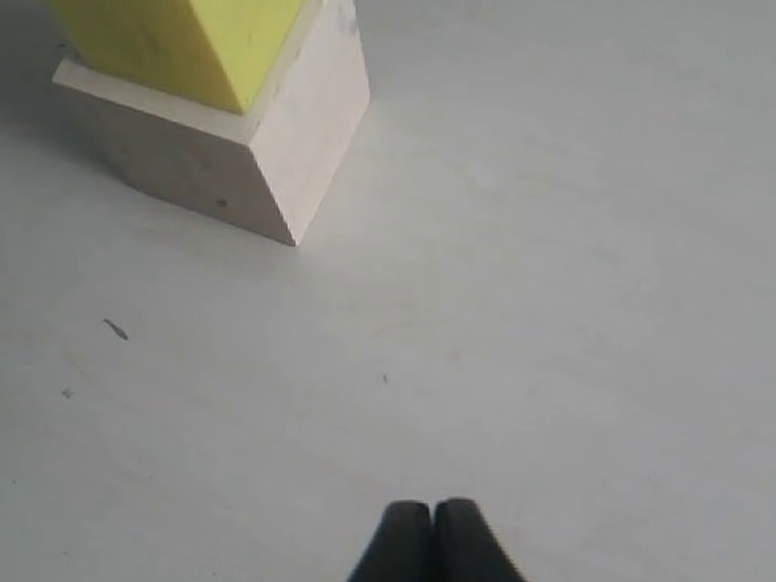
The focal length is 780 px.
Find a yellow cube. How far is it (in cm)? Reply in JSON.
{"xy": [201, 48], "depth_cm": 23.7}
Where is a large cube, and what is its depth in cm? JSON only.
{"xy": [255, 171], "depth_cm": 28.1}
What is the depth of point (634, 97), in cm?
35.4
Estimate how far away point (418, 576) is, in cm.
9.2
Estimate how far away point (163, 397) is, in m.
0.322
